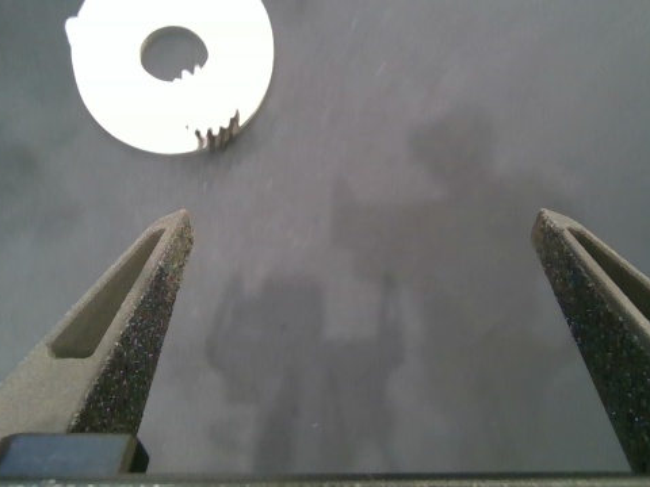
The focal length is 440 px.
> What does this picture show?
Two speckled, dark gripper fingers reach over a plain grey surface, with a white disc that has a hole in it lying near the top left.
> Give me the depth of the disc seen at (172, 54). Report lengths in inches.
12.4 inches.
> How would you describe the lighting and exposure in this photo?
The pale object is overexposed, and soft shadows fall across the dull grey surface.
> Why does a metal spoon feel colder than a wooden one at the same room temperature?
Metal conducts heat away from your hand faster than wood does.
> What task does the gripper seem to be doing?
Probably approaching an object to pick up
